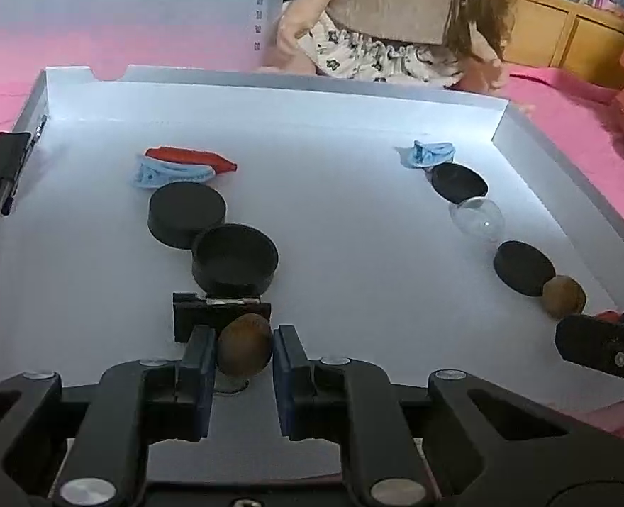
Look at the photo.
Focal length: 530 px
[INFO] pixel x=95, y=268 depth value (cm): 20
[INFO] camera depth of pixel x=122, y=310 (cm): 19
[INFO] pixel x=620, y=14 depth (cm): 53
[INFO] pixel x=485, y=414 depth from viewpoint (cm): 9
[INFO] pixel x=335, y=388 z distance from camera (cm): 10
